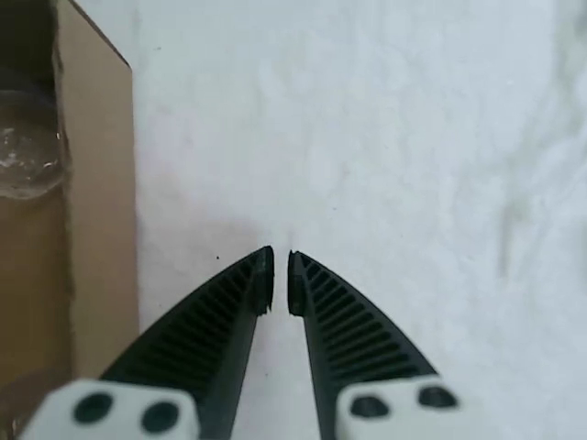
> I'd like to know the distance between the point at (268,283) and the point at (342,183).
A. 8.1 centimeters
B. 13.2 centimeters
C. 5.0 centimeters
C
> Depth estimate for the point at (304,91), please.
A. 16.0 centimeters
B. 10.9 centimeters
A
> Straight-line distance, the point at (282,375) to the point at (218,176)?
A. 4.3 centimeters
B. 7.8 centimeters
B
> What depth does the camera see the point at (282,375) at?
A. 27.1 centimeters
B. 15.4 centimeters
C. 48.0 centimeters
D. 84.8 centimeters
B
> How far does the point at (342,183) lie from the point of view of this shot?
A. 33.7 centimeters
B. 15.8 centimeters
B
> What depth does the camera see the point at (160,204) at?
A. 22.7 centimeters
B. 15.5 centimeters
B
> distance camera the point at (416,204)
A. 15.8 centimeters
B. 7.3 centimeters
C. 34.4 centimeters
A
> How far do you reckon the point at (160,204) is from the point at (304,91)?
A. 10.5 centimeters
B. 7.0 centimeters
B
